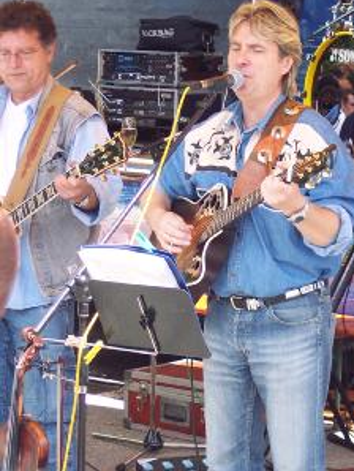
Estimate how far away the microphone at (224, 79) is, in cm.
583.0
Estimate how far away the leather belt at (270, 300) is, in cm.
600.0
